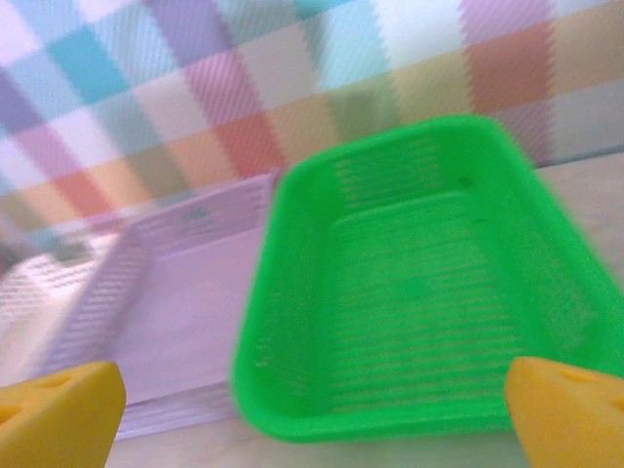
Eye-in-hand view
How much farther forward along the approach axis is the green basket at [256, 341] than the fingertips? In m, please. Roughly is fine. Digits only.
0.17
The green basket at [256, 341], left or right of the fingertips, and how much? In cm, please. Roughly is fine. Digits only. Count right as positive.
-4
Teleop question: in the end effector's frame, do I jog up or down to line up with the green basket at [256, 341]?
down
